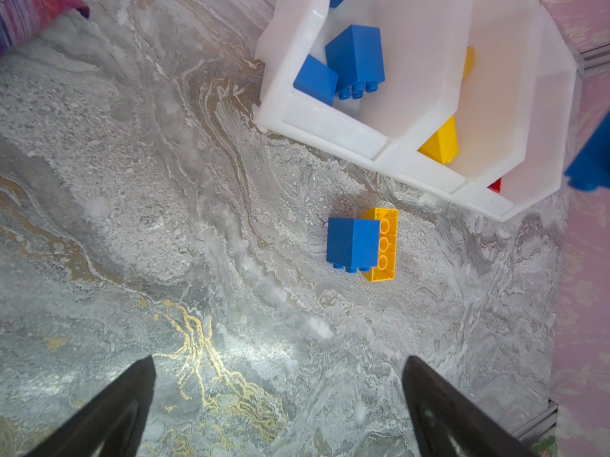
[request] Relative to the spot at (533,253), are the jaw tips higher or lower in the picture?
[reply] lower
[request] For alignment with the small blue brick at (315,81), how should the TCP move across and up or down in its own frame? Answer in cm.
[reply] 3 centimeters to the right / 9 centimeters up
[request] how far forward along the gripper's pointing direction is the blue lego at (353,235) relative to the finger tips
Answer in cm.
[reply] ~12 centimeters
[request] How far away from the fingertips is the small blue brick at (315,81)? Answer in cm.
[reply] ~19 centimeters
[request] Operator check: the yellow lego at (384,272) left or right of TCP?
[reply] right
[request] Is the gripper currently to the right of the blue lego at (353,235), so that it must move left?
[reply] no
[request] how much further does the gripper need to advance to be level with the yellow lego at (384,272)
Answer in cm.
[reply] ~14 centimeters
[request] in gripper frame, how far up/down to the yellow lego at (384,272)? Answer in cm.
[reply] 6 centimeters down
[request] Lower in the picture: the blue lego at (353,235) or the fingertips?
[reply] the fingertips
